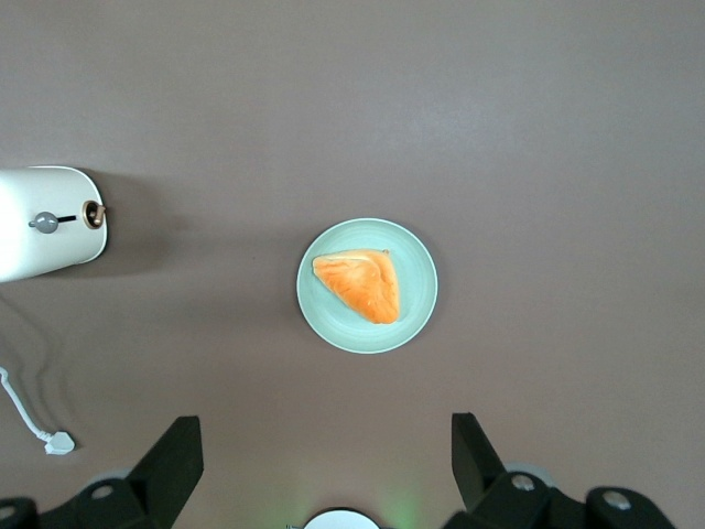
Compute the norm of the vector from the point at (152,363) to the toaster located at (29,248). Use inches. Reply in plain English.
Estimated: 10.3 inches.
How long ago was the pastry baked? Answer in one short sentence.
I can't tell from the photo when the pastry was baked.
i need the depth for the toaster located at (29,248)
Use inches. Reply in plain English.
Looks like 18.5 inches.
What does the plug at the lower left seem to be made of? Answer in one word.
Plastic
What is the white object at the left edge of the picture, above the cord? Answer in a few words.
A white toaster
